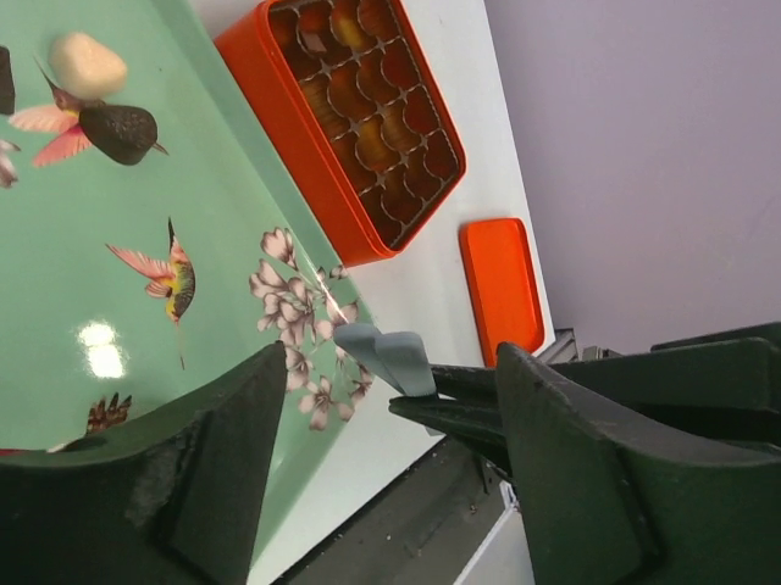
Query: what's the forward distance to the orange box seen at [332, 73] from the fingertips along the approach axis
Result: 0.260 m.
Query: Relative to my gripper, is the flowery green tray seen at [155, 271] on the left or the right?
Result: Left.
Query: What distance along the pointing axis separates the jaws from the flowery green tray?
Result: 0.094 m.
Query: With a tolerance of 0.02 m, is the gripper pointed at the orange box seen at [332, 73]?
Result: No.
